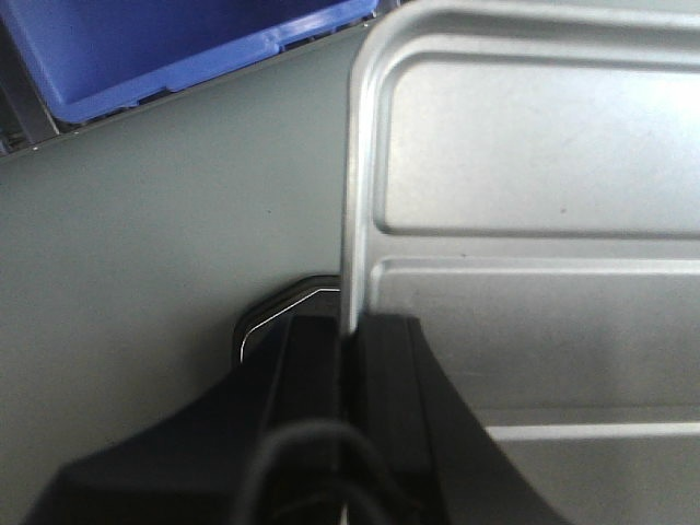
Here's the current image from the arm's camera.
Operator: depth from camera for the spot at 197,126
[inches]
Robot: roughly 34.4 in
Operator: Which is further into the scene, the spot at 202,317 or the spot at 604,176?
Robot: the spot at 202,317
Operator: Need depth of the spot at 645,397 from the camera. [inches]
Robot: roughly 6.0 in
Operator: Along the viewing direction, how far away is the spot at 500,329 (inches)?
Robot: roughly 5.8 in
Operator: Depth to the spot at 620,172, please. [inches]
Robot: roughly 5.4 in
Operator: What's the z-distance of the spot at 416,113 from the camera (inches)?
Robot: roughly 4.6 in
